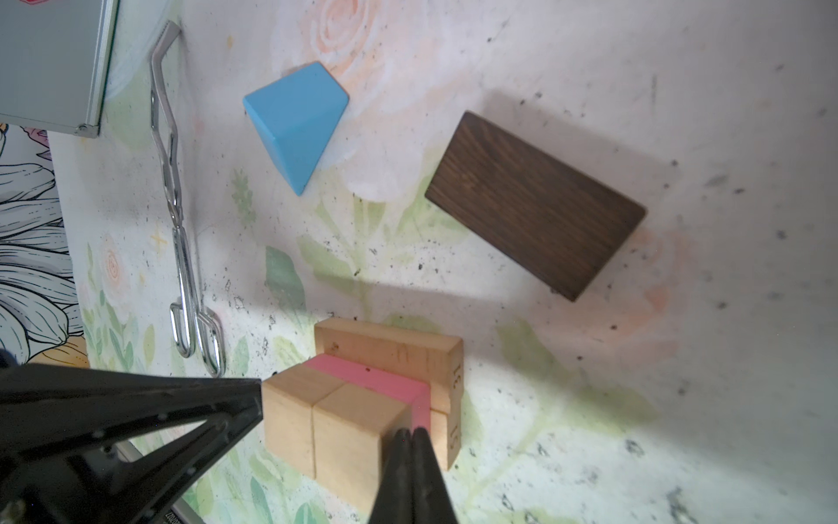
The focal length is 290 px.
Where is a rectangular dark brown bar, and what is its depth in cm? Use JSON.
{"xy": [560, 222], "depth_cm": 8.6}
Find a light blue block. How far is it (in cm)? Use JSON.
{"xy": [295, 110], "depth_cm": 12.9}
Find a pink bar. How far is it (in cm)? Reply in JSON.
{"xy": [411, 391], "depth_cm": 11.1}
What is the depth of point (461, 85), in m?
0.108
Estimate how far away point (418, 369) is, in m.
0.119
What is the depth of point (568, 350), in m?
0.103
